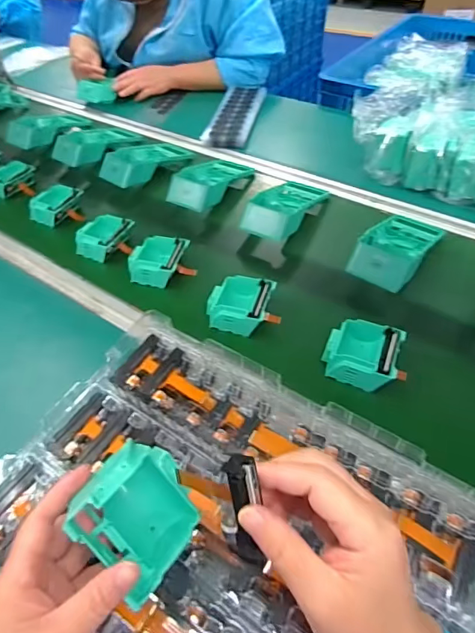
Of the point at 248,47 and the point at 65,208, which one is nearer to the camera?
the point at 65,208

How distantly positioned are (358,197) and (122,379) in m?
0.565

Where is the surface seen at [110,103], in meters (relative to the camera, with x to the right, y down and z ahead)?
(-0.332, -0.562, 1.124)

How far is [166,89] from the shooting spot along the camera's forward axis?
1153mm

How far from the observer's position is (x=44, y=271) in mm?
690

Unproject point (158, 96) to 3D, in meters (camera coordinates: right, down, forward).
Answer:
(-0.213, -0.594, 1.160)

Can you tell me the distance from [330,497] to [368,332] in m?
0.350

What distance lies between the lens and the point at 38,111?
1.171 meters

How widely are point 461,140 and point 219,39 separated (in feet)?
2.283

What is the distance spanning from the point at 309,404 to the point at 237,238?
387 mm

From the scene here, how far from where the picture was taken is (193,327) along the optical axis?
699mm

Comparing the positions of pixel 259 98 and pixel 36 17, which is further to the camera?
pixel 36 17

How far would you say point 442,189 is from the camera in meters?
0.806

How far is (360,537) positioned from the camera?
0.241 meters

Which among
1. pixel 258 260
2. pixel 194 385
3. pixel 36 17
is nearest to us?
pixel 194 385

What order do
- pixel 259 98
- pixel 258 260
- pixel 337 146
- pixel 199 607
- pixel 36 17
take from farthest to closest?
pixel 36 17, pixel 337 146, pixel 259 98, pixel 258 260, pixel 199 607

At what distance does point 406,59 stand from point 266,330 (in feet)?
3.705

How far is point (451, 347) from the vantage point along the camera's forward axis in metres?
0.630

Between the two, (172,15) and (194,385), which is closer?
(194,385)

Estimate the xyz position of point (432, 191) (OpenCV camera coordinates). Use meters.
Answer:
(0.345, -0.229, 0.821)

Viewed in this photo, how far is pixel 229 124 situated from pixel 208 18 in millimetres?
355

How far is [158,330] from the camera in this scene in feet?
1.614

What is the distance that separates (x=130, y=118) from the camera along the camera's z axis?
1.103m
